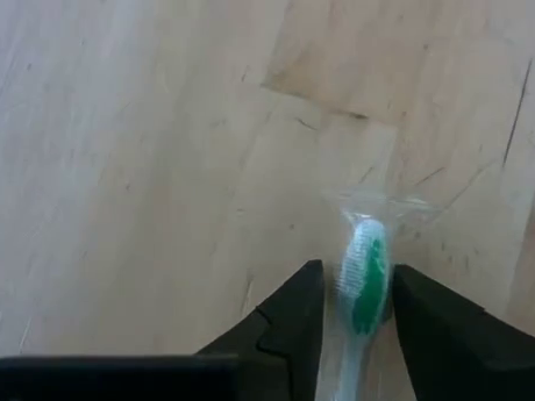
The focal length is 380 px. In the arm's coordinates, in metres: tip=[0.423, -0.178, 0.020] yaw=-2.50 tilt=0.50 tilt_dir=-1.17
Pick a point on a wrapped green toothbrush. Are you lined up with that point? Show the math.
Wrapped green toothbrush: at (362, 279)
Going straight down, the gripper lands at: (359, 278)
Gap right in the image ≈ 0.000 m
Gap up in the image ≈ 0.000 m
Image right, in the arm's axes = (cos(yaw), sin(yaw)) = (cos(-2.50), sin(-2.50)) = (-0.801, -0.598)
Image up, in the arm's axes = (-sin(yaw), cos(yaw)) = (0.598, -0.801)
Move = gap right · image right + gap up · image up = 0.000 · (-0.801, -0.598) + 0.000 · (0.598, -0.801) = (0.000, 0.000) m
Goal = tip + move = (0.423, -0.178) + (0.000, 0.000) = (0.423, -0.178) m
Distance to move = √(0.000² + 0.000²) = 0.000 m
Lined up (within 0.02 m)? 0.000 < 0.02, so yes
